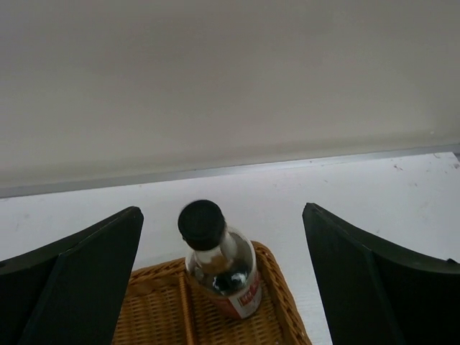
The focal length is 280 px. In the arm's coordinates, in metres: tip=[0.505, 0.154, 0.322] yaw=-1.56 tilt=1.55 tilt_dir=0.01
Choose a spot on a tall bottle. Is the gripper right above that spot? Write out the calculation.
Tall bottle: pixel (221, 264)
Where the gripper would land: (242, 289)
Gap right in the picture ≈ -0.014 m
Gap up in the picture ≈ 0.009 m
Picture right, in the arm's axes = (cos(yaw), sin(yaw)) = (cos(-1.56), sin(-1.56)) = (0.011, -1.000)
Picture up, in the arm's axes = (-sin(yaw), cos(yaw)) = (1.000, 0.011)
Move = gap right × picture right + gap up × picture up = -0.014 × (0.011, -1.000) + 0.009 × (1.000, 0.011) = (0.009, 0.014) m
Target = tip + move = (0.505, 0.154) + (0.009, 0.014) = (0.514, 0.168) m
Distance to move = √(0.009² + 0.014²) = 0.017 m
Lined up (within 0.02 m)? 0.017 < 0.02, so yes
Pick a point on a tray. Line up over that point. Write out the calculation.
Tray: pixel (165, 312)
Where the gripper would land: (242, 289)
Gap right in the picture ≈ -0.118 m
Gap up in the picture ≈ 0.019 m (measured parallel to the ground, though from here the point appears below the landing spot)
Picture right, in the arm's axes = (cos(yaw), sin(yaw)) = (cos(-1.56), sin(-1.56)) = (0.011, -1.000)
Picture up, in the arm's axes = (-sin(yaw), cos(yaw)) = (1.000, 0.011)
Move = gap right × picture right + gap up × picture up = -0.118 × (0.011, -1.000) + 0.019 × (1.000, 0.011) = (0.018, 0.118) m
Target = tip + move = (0.505, 0.154) + (0.018, 0.118) = (0.523, 0.272) m
Distance to move = √(0.018² + 0.118²) = 0.119 m
Lined up to begin with (within 0.02 m)? 0.119 ≥ 0.02, so no
